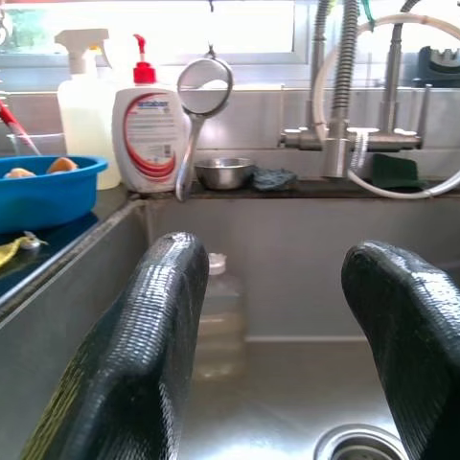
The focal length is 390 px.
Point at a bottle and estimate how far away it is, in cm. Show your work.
Position in the image: (217, 317)
Opposite edges: (216, 379), (230, 275)
Span in the image = sqrt((230 - 216)^2 + (379 - 275)^2) = 105 px
True span: about 13.7 cm
Depth = focal length * true span / span in the image = 390 * 13.7 / 105 = 50.9 cm
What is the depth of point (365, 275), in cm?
9.1
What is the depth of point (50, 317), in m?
0.269
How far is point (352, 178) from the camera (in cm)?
46.8
